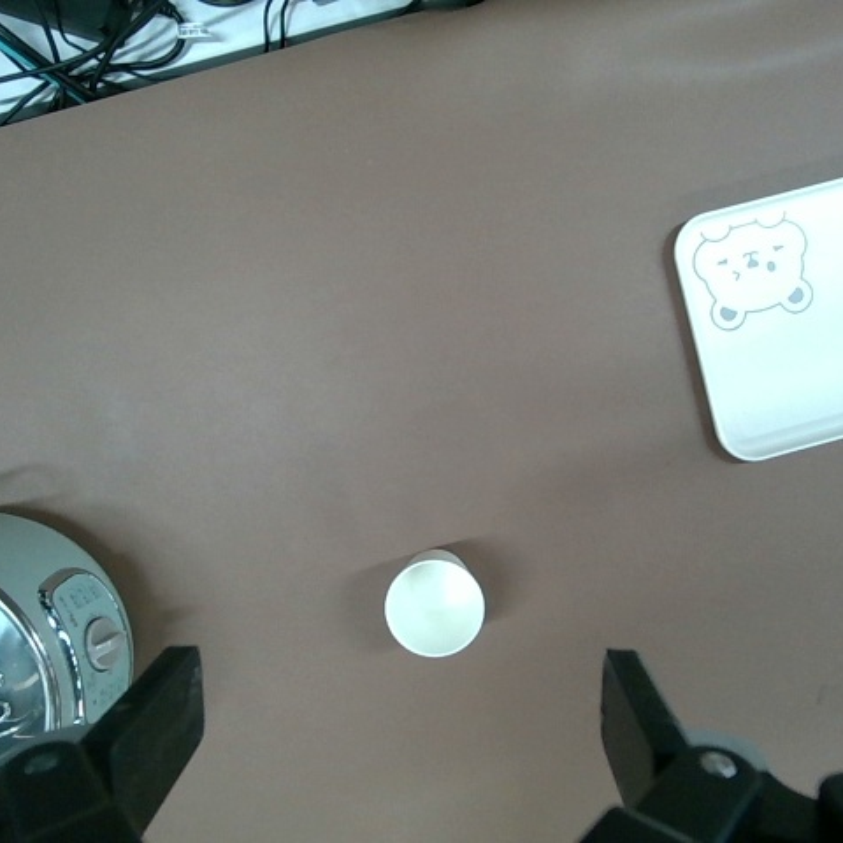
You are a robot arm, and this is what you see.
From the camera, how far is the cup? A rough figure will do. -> The camera is separated from the cup by 53cm.
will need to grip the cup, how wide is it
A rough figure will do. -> To grasp the cup, the gripper must open about 8cm.
